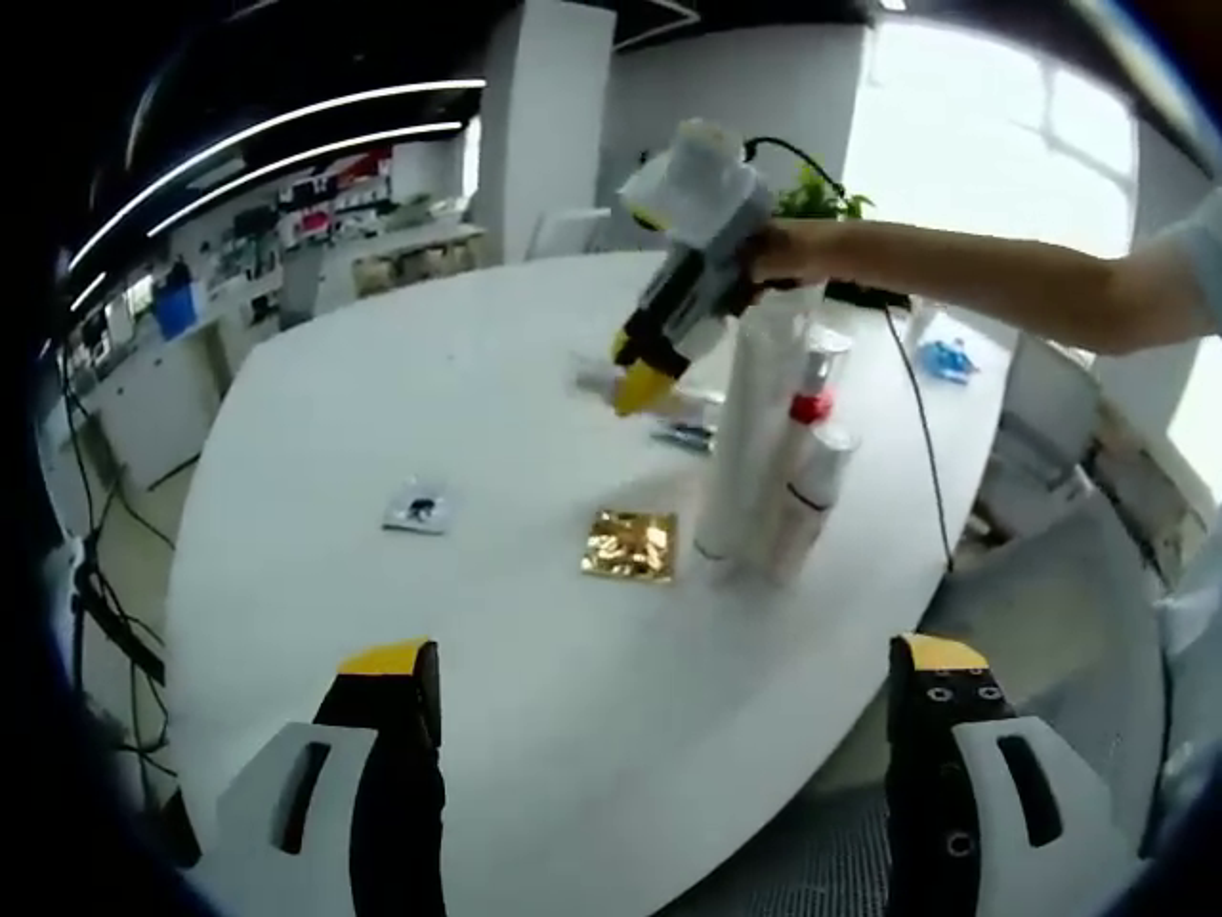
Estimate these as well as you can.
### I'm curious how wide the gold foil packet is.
Width-wise, the gold foil packet comes in at 6.5 centimetres.

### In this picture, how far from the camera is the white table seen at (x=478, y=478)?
The camera sees the white table at a depth of 32.6 centimetres.

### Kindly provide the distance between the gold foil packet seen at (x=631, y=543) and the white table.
From the gold foil packet to the white table it is 14.6 centimetres.

